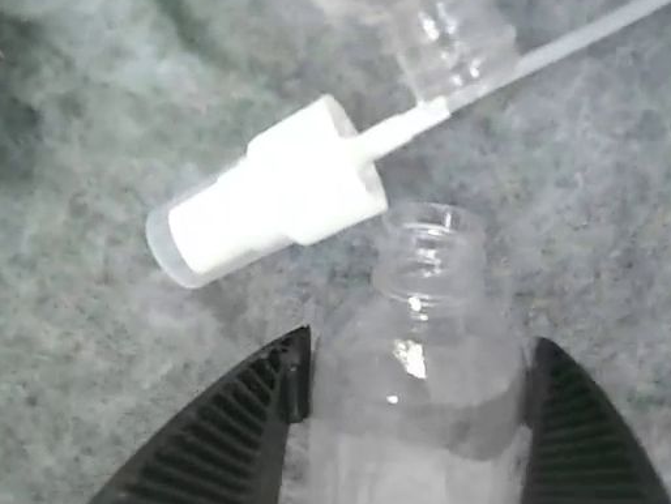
the point at (127, 3) camera distance = 11.0 cm.
measured depth of the point at (491, 310) = 13.0 cm.
the point at (236, 162) depth value = 12.1 cm.
larger camera distance the point at (171, 217) or the point at (142, 418) = The point at (142, 418).
the point at (236, 162)–the point at (142, 418) distance = 6.8 cm.
3D distance between the point at (491, 310) and the point at (548, 29) = 5.9 cm.
